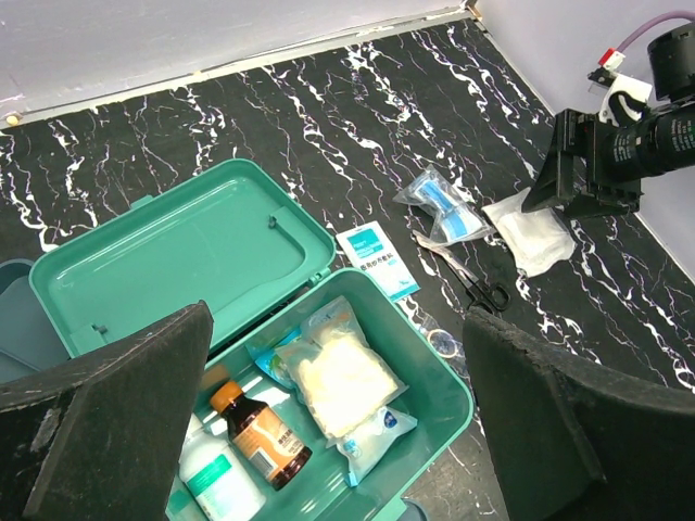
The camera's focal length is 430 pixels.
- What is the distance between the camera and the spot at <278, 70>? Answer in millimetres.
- 598 millimetres, roughly.
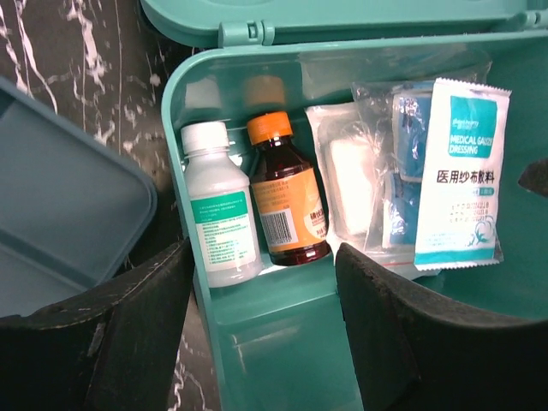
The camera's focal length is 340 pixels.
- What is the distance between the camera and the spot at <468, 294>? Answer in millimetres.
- 230 millimetres, roughly.
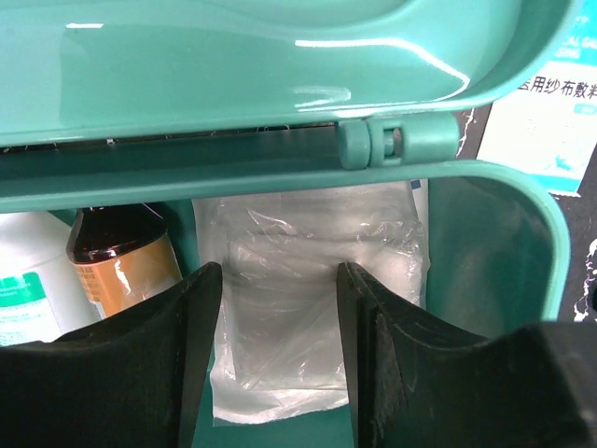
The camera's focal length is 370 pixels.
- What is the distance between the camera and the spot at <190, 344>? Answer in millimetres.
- 100 millimetres, roughly.
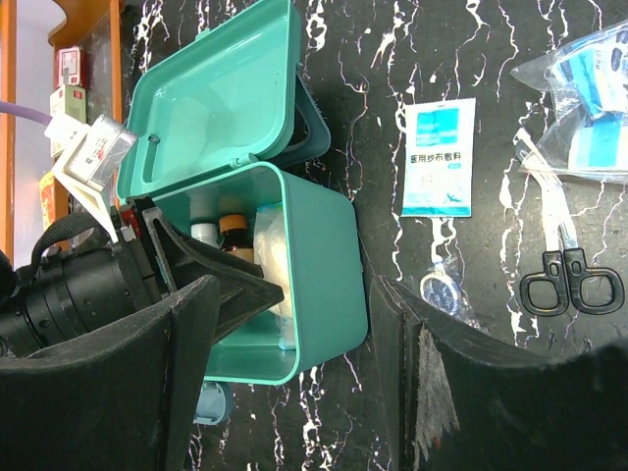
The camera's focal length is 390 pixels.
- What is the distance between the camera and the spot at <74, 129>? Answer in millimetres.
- 231 millimetres, roughly.
